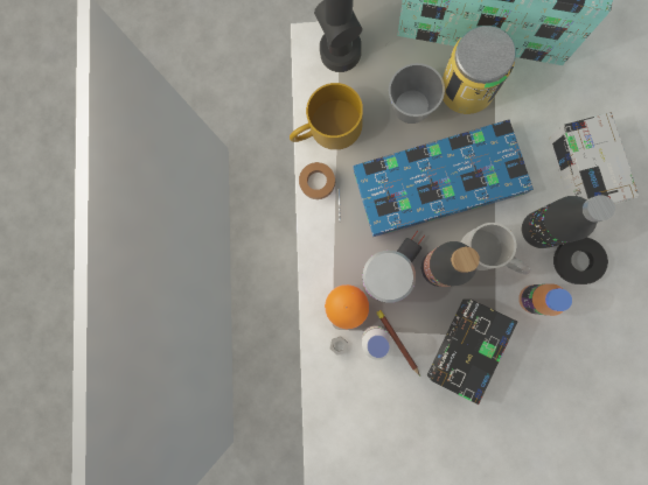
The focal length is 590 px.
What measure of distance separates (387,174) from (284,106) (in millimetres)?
1019

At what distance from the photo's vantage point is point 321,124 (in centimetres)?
98.1

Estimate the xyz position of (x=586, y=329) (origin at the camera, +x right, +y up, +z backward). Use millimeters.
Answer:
(393, -130, -933)

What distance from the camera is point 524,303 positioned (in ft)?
2.993

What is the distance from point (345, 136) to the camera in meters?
0.910

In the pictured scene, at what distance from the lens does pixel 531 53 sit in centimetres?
94.8

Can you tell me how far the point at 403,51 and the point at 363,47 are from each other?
0.066 m

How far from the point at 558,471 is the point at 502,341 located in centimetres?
22.4

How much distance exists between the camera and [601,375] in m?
0.926

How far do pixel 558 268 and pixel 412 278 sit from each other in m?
0.243

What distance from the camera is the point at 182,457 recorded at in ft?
4.201

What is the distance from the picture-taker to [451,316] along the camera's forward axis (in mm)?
946

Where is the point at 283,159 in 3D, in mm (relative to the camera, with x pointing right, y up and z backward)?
(-130, 264, -1856)

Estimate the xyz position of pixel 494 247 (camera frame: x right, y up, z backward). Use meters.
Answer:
(0.263, -0.007, -0.947)

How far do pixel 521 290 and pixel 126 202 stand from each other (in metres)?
0.665

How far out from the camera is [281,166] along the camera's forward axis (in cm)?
185.4

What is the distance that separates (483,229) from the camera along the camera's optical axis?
93.1 cm
